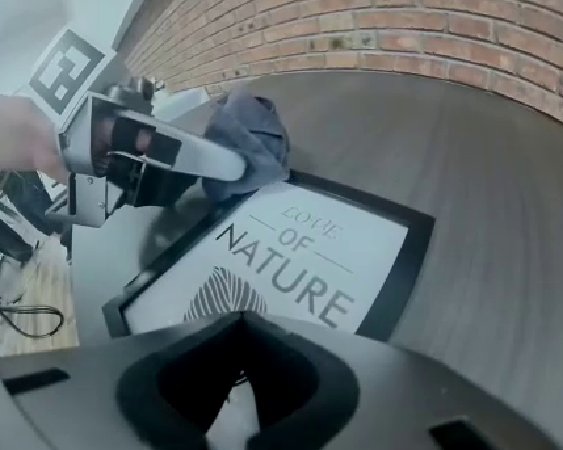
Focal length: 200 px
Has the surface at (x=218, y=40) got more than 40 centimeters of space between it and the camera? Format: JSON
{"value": true}
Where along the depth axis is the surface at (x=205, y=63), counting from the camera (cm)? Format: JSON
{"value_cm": 83.6}
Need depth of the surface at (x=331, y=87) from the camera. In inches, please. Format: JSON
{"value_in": 16.3}
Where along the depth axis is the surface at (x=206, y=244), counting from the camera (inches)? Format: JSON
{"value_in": 6.0}
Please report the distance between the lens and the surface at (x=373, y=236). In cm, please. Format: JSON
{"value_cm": 13.5}
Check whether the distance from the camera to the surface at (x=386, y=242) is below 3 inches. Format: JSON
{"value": false}
